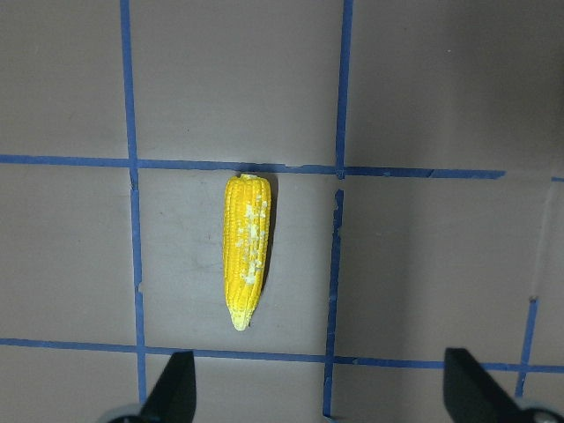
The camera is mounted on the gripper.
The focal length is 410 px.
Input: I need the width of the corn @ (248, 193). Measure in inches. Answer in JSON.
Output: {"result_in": 1.8}
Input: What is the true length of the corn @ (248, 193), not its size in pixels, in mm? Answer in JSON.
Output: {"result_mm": 182}
